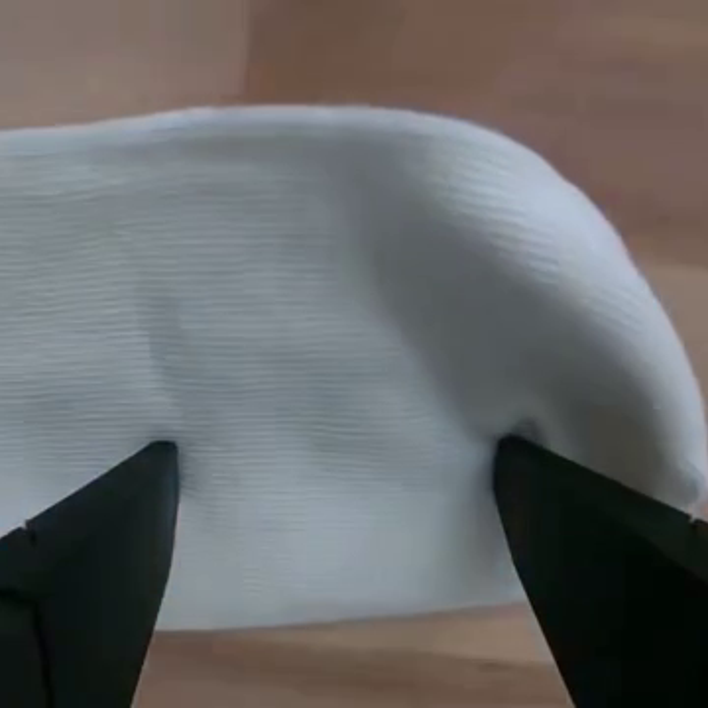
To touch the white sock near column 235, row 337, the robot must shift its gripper 2 centimeters to the left, 2 centimeters up and 0 centimeters forward.
